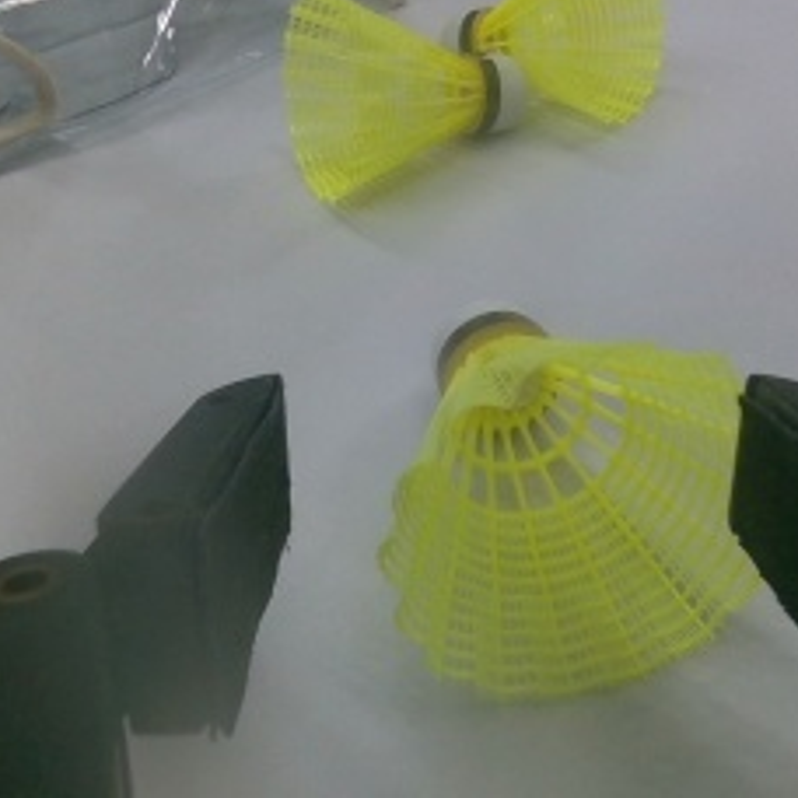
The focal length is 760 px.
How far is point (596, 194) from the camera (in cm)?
23.7
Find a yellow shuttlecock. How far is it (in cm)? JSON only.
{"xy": [568, 519], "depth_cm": 15.0}
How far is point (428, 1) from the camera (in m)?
0.374
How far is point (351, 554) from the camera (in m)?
0.152
